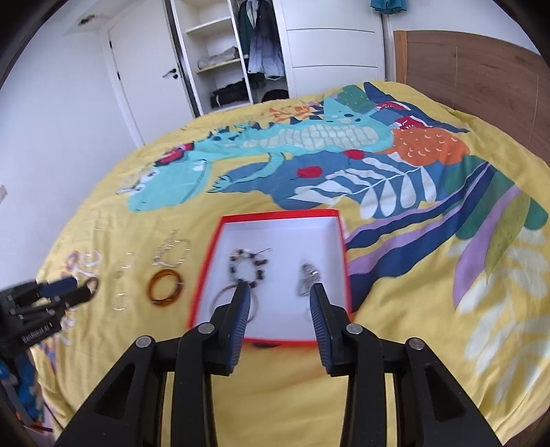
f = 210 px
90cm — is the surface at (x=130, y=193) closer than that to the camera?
yes
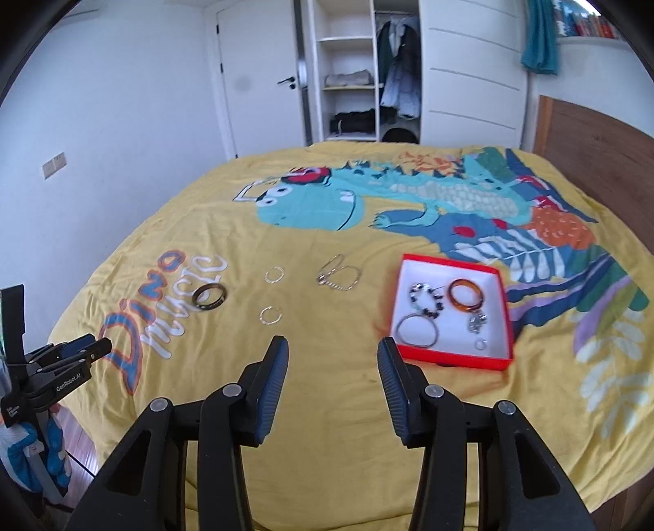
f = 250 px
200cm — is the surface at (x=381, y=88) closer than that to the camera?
yes
